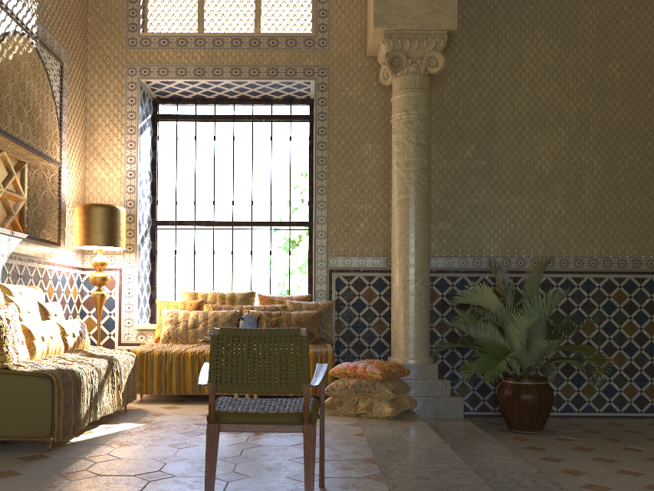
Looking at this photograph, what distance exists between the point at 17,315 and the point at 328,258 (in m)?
5.23

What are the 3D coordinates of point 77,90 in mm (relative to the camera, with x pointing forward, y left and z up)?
(10556, 3859, 2397)

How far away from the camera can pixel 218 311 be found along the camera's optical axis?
1008 centimetres

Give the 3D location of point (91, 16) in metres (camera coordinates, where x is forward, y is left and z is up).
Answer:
(11.06, 3.79, 3.67)

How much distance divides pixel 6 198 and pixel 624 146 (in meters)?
9.20

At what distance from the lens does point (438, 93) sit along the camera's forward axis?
437 inches

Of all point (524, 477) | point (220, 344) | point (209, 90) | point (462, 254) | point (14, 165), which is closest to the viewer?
point (220, 344)

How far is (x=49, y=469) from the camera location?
5.34 meters

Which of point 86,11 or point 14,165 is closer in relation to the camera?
point 14,165

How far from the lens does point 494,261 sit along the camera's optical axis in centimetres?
1086

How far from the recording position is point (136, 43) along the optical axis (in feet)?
36.2

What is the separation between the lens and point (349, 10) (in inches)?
440

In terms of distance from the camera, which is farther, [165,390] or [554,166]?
[554,166]

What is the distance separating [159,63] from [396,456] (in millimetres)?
7686

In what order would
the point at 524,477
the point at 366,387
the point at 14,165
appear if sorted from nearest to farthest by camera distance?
1. the point at 524,477
2. the point at 366,387
3. the point at 14,165

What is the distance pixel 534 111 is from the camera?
1110 cm

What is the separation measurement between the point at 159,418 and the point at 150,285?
408 centimetres

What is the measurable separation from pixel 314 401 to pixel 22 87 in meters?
6.04

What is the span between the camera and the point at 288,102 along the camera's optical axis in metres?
12.0

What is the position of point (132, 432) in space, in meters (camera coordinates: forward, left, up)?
(7.02, 2.07, -1.98)

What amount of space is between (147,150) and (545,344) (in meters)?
7.05

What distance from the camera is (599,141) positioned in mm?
11091

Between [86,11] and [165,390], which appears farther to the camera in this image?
[86,11]
